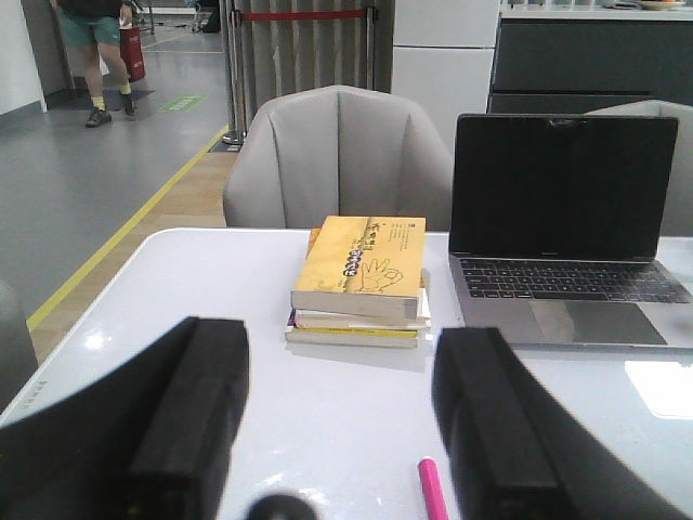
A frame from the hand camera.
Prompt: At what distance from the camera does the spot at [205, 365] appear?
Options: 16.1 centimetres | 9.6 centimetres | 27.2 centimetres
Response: 9.6 centimetres

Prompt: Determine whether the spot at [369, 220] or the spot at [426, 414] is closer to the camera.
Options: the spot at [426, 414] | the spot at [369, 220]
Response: the spot at [426, 414]

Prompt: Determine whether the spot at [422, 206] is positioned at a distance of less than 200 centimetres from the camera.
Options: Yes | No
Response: Yes

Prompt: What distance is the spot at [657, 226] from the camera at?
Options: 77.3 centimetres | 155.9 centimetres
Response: 77.3 centimetres

